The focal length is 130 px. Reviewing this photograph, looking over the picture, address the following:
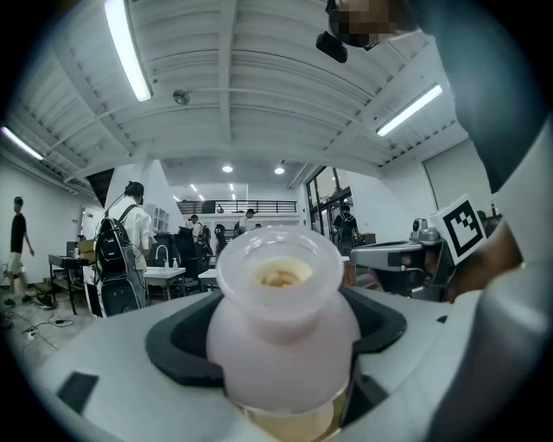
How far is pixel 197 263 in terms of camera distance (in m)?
1.791

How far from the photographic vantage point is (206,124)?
1541mm

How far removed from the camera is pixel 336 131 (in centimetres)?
183.4

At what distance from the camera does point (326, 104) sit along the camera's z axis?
1351 mm

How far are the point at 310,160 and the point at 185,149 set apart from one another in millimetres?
2189

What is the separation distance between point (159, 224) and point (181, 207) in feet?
13.985

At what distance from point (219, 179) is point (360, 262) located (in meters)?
7.774

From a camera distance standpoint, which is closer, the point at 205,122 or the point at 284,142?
the point at 205,122

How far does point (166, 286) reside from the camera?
3.549 feet

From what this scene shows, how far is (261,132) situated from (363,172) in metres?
2.423

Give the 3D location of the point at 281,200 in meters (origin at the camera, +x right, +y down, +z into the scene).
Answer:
(0.188, -1.212, 7.507)

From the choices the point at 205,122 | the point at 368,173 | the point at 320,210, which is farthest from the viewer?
the point at 320,210

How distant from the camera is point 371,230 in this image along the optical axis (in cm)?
322.4

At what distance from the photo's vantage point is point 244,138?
1.905 m

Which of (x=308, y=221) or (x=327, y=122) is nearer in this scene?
(x=327, y=122)

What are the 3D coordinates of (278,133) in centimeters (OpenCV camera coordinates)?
(1.0, -145.4, 190.4)

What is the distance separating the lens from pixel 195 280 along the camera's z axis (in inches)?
70.31
